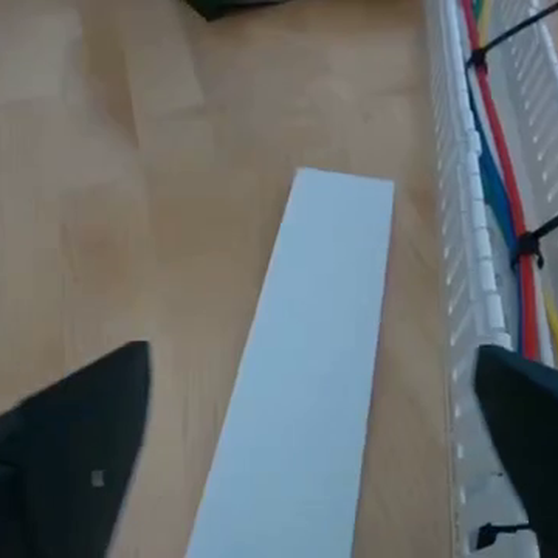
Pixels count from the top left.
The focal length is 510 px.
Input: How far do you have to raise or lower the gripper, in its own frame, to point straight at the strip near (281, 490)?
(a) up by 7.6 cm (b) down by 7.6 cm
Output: (b)
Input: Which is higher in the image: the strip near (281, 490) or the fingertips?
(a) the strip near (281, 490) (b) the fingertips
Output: (b)
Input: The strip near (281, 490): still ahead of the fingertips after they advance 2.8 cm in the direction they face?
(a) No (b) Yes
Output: (b)
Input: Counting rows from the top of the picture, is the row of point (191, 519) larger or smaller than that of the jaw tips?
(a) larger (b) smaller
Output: (a)
